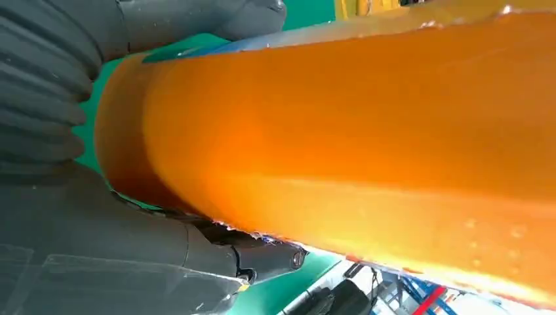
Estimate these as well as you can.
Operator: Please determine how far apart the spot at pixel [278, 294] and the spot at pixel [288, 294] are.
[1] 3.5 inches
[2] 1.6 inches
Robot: 2
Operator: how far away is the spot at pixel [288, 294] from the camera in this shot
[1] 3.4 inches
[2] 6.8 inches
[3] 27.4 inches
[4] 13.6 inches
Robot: 3
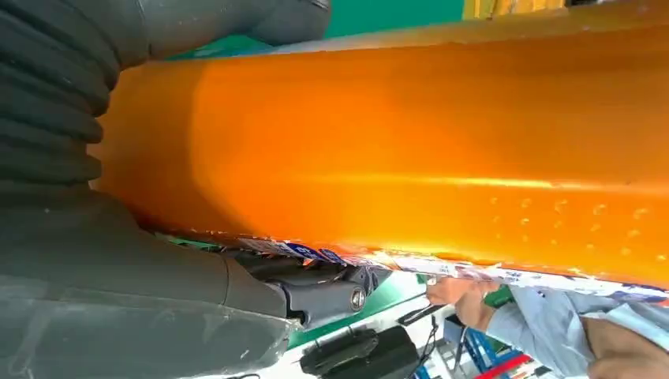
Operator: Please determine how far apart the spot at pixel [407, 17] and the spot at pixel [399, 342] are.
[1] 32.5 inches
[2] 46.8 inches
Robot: 1
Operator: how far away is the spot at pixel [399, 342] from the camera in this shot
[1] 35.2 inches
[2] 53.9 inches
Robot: 1
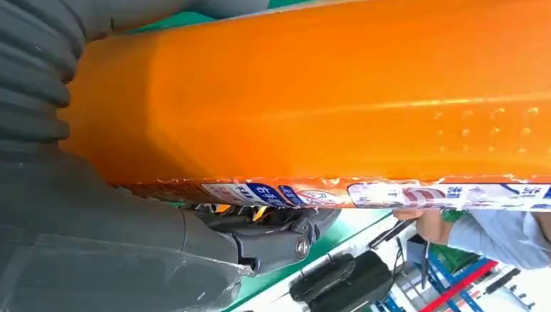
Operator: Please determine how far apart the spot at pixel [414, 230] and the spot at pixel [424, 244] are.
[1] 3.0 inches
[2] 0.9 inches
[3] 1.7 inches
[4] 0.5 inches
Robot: 1
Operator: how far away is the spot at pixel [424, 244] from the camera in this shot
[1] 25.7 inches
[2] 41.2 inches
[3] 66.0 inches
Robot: 2
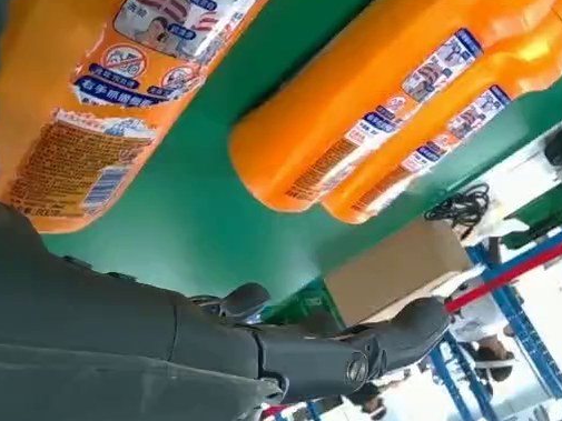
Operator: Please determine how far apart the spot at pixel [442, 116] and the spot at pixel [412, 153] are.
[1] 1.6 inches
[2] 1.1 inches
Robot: 1
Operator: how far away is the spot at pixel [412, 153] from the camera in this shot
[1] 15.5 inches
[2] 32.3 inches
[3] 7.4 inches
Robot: 1
